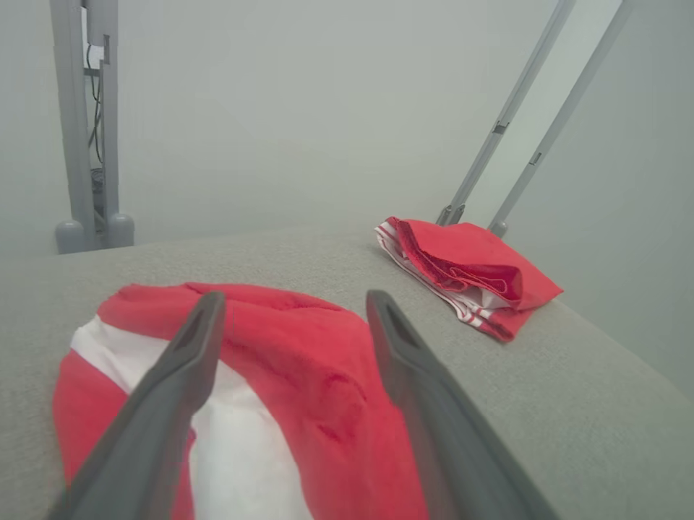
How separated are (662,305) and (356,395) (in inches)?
37.89

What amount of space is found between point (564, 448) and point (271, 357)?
0.834ft

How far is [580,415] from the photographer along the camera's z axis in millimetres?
308

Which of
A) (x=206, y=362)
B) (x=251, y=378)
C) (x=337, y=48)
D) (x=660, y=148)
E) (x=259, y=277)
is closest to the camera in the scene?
(x=206, y=362)

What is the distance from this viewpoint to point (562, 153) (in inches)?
36.96

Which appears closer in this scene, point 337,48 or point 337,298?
point 337,298

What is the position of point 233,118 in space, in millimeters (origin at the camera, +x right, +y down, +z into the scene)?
(-189, -237, 585)

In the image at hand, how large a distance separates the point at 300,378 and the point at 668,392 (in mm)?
457

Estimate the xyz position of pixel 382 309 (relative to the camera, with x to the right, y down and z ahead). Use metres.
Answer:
(0.009, 0.013, 0.094)

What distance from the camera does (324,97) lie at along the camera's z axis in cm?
67.3

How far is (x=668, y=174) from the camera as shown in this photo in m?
0.779

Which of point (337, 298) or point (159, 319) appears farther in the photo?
point (337, 298)

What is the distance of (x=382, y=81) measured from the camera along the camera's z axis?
730 millimetres

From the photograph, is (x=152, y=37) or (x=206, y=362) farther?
(x=152, y=37)

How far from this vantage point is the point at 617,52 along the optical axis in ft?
2.712

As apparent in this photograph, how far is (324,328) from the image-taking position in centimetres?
14.7

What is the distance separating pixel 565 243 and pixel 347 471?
1011 mm

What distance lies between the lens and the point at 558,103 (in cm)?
94.3

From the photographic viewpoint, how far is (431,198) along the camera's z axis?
1084 mm

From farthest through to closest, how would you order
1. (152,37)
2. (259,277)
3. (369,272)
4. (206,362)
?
1. (152,37)
2. (369,272)
3. (259,277)
4. (206,362)

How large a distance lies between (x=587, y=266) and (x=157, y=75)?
0.996 metres

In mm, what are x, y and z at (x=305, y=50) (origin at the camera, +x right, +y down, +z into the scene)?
(-70, -350, 598)

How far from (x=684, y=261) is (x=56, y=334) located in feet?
3.424
